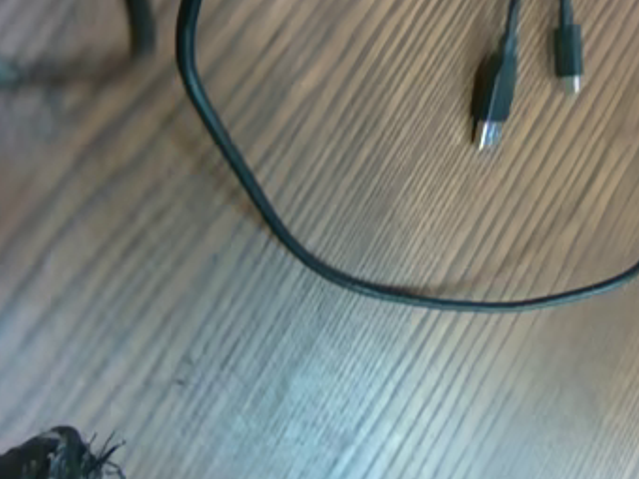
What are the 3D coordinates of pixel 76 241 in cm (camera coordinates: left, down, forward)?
(7.5, 0.1, 20.4)

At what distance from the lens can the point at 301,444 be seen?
0.256m

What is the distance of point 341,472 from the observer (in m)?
0.267

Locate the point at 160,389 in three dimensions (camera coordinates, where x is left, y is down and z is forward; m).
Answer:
(0.055, 0.053, 0.226)

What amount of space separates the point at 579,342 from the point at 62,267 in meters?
0.254

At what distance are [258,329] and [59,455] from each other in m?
0.149

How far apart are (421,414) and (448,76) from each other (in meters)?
0.153

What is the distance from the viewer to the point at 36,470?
0.275 feet

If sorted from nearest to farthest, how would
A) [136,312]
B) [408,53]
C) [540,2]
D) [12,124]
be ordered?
[12,124], [136,312], [408,53], [540,2]

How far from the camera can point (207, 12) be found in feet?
0.672

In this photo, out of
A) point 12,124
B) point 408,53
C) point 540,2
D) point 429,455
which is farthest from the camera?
point 429,455

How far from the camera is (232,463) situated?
0.243 m

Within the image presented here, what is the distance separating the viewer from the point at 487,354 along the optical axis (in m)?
0.290

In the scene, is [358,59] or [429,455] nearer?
[358,59]

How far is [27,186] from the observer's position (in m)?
0.195

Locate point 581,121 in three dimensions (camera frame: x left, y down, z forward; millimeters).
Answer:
(-128, -58, 283)

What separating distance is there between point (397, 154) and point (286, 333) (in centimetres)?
8.3

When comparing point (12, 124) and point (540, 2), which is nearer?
point (12, 124)

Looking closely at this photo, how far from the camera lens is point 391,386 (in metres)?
0.269

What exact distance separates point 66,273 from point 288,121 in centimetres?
8.9

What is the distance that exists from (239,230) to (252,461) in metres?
0.094

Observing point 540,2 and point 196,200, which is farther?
point 540,2

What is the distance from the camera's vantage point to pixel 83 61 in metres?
0.194
